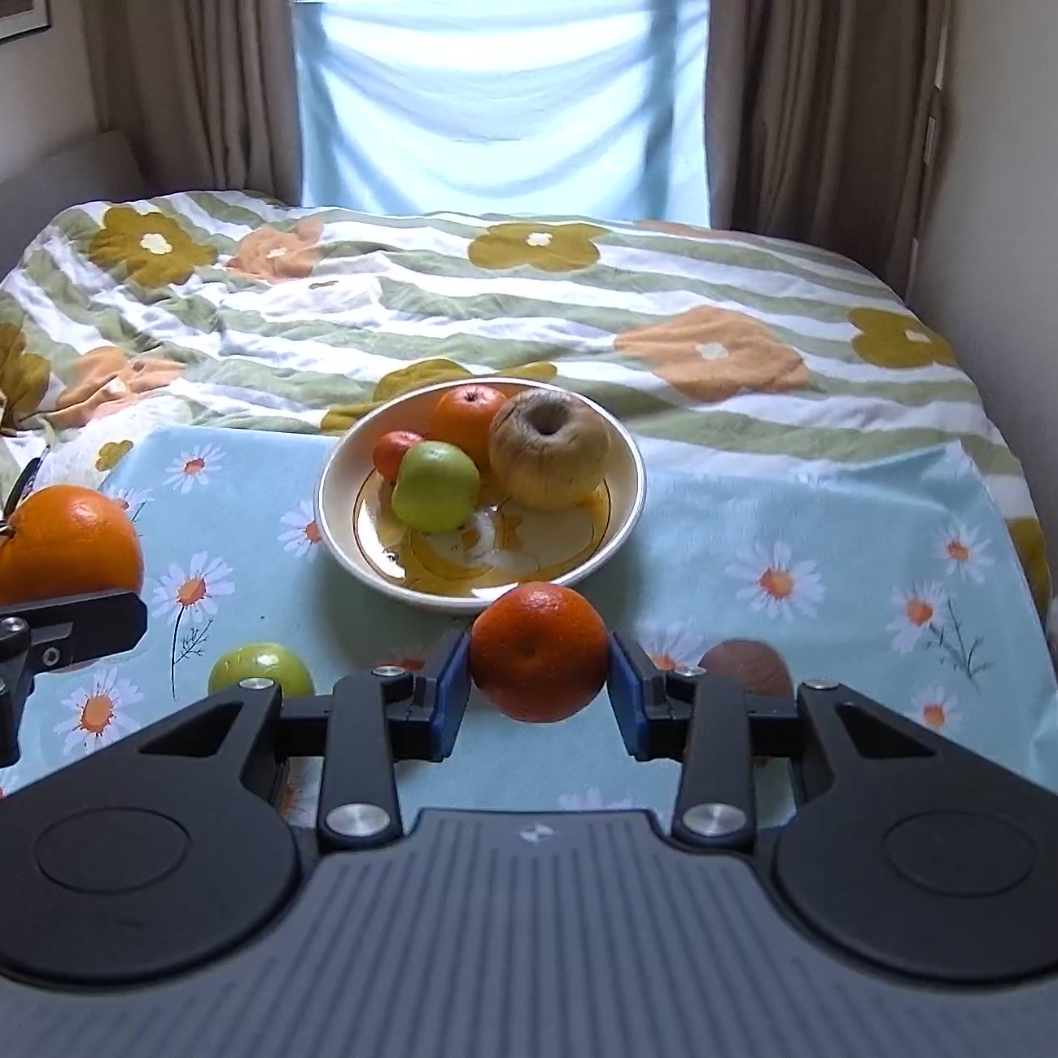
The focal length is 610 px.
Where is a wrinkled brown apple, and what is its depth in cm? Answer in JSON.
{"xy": [551, 442], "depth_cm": 33.5}
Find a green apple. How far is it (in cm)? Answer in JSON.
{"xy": [438, 483], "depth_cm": 33.8}
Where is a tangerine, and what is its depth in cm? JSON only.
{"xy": [537, 652], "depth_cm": 12.8}
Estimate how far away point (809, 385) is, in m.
0.79
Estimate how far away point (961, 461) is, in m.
0.39
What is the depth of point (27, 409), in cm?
79.0
